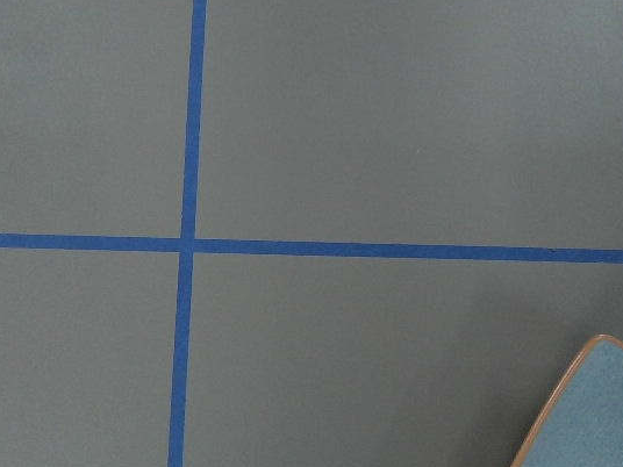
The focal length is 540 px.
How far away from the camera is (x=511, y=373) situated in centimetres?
38.6

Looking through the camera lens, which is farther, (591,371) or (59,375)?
(59,375)

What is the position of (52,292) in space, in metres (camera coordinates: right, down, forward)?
(-0.183, 0.042, 0.387)

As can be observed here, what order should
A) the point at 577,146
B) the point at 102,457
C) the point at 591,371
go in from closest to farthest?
the point at 591,371 < the point at 102,457 < the point at 577,146

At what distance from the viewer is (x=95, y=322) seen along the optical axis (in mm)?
385

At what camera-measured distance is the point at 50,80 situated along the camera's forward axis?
0.403 metres

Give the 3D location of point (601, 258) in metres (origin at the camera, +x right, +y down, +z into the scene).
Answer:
(0.216, 0.019, 0.397)

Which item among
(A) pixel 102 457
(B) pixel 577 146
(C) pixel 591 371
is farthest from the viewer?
(B) pixel 577 146

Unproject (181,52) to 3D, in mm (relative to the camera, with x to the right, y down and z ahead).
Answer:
(-97, -136, 407)

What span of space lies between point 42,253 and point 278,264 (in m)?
0.168

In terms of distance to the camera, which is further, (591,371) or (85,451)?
(85,451)

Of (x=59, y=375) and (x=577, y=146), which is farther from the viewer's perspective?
(x=577, y=146)

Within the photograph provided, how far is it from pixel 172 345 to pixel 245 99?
0.187 meters

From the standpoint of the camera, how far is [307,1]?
0.414 meters

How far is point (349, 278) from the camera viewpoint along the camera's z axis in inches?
15.42

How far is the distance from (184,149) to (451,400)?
0.872 ft

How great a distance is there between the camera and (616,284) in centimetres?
39.5

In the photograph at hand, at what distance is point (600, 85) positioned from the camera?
412 mm

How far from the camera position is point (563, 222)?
39.9 cm

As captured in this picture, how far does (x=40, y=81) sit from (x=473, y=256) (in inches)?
13.59

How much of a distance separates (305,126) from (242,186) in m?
0.065

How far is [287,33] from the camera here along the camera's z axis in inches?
16.17

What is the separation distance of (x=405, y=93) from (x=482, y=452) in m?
0.268
